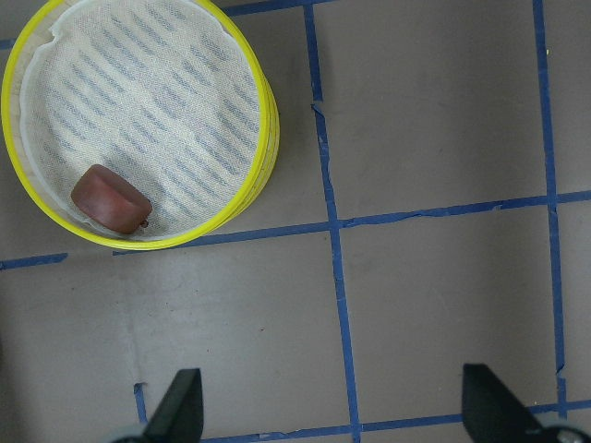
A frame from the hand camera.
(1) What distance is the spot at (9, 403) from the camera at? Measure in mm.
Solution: ~508 mm
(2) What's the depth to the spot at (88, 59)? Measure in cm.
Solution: ~37.4 cm
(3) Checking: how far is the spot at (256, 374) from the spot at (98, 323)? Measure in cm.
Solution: ~19.1 cm
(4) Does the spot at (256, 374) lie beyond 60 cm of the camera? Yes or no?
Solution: no
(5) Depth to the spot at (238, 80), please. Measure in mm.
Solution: ~372 mm
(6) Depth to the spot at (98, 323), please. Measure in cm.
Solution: ~49.3 cm
